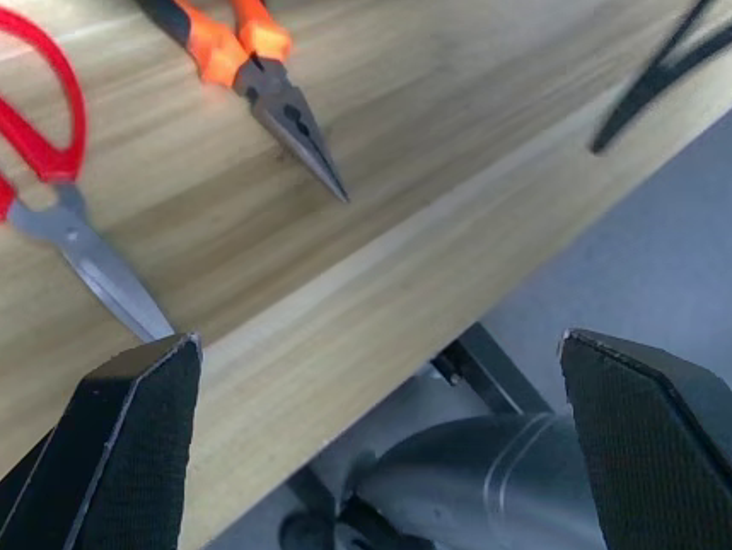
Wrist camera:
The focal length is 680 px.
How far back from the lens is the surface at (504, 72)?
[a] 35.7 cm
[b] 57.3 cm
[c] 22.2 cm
[a]
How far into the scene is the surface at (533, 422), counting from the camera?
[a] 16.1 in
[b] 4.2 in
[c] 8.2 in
[a]
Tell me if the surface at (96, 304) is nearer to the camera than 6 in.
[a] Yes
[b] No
[b]
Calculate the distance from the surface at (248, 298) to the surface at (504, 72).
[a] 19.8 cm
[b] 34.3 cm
[a]
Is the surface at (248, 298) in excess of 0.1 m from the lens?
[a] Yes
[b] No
[a]
